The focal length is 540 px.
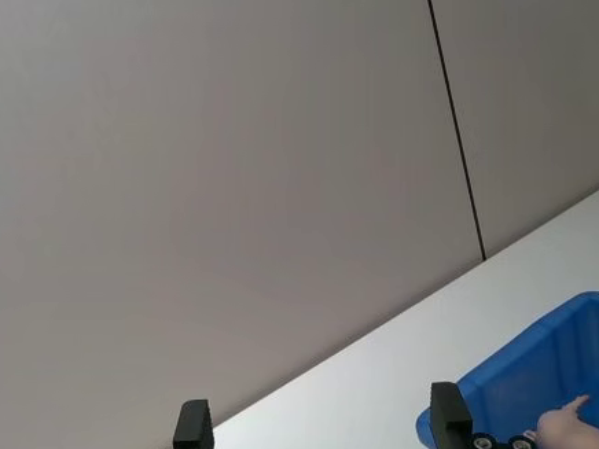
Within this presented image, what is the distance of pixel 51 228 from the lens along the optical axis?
39.9cm

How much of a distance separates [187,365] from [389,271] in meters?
0.22

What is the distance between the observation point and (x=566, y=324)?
37.2 cm

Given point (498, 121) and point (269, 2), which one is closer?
point (269, 2)

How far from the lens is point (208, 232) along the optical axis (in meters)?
0.46

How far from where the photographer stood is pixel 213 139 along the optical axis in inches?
17.27

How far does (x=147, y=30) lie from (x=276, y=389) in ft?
1.10

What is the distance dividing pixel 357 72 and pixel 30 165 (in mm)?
278

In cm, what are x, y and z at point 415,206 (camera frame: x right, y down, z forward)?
(11.7, -1.8, 54.4)

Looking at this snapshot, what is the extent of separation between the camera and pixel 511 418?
362 mm

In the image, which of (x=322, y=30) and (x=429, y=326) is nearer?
(x=322, y=30)

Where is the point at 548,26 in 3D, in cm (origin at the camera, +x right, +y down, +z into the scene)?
(26.2, -20.8, 56.4)

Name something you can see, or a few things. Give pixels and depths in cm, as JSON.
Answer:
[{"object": "box", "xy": [520, 357], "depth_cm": 35.5}]

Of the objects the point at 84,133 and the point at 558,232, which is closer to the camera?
the point at 84,133

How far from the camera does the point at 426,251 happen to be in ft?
1.85

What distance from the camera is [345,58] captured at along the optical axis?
47.4 cm

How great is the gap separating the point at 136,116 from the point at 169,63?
0.05 meters

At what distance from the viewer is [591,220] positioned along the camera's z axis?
0.59m
